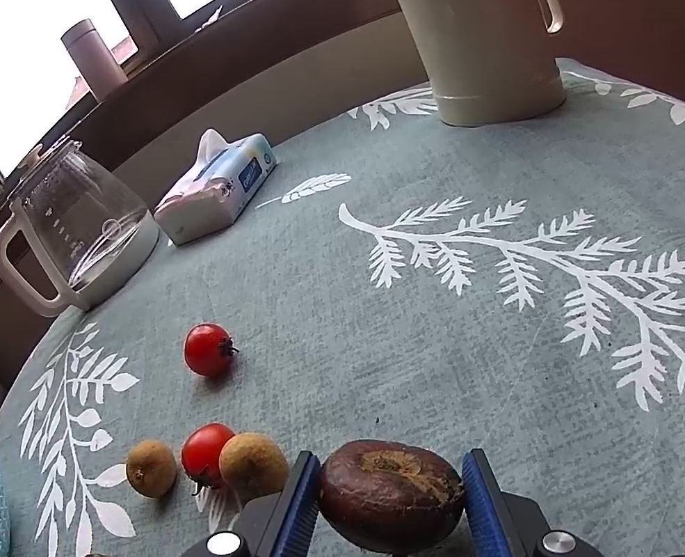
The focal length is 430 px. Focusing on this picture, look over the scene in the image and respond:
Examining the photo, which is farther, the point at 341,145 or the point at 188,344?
the point at 341,145

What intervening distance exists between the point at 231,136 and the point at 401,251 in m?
0.507

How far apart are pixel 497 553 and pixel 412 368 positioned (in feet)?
0.353

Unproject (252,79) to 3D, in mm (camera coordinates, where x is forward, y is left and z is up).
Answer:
(602, 142, 308)

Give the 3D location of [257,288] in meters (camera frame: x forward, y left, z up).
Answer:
(0.281, 0.056, -0.006)

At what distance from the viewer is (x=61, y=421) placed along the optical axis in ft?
0.959

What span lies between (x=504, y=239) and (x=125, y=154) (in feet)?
2.192

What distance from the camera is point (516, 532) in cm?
6.8

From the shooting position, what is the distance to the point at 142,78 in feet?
1.925

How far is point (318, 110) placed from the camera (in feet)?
2.062

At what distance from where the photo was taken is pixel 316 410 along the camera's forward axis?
0.589ft

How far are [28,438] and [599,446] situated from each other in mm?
430

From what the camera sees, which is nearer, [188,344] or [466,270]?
[466,270]

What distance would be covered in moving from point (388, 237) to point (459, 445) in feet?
0.470

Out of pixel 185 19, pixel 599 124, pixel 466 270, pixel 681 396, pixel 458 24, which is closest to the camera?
pixel 681 396

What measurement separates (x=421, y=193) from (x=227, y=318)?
0.491 ft

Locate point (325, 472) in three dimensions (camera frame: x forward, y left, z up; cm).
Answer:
(10.6, 0.5, -5.1)

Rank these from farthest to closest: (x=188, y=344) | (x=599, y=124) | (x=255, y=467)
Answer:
(x=599, y=124)
(x=188, y=344)
(x=255, y=467)

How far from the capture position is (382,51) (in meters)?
0.582

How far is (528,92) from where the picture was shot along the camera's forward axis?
12.50 inches

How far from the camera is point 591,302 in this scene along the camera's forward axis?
0.505ft

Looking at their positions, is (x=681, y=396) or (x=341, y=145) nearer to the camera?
(x=681, y=396)

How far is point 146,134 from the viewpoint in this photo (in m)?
0.639
